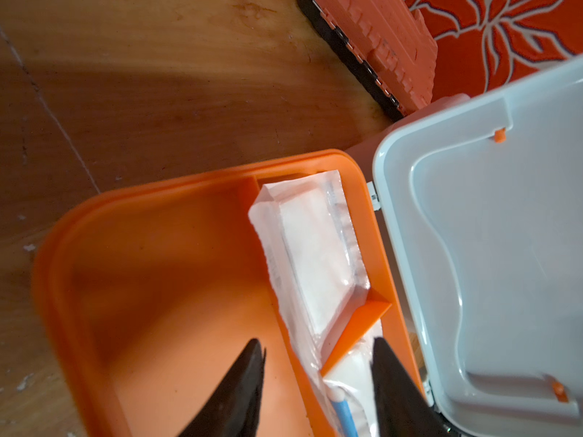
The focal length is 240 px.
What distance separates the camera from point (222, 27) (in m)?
0.26

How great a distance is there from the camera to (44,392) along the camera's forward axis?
0.17 metres

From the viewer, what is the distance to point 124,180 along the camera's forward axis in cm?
20.3

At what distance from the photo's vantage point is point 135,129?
0.21m

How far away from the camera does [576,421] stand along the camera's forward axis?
0.463ft

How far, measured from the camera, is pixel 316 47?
1.103 feet

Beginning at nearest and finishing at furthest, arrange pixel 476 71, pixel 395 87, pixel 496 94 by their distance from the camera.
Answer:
pixel 496 94, pixel 395 87, pixel 476 71

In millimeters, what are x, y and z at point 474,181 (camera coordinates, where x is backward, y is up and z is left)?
(-157, 24, -128)

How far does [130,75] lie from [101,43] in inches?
1.01

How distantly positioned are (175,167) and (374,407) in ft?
0.77

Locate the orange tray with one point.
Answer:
[153, 284]

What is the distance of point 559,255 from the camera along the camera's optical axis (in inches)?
5.50

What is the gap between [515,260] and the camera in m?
0.15

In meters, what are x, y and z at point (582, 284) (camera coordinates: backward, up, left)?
(-0.136, -0.039, -0.183)

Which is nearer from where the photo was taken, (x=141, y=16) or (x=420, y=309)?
(x=420, y=309)

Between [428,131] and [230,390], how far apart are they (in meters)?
0.17
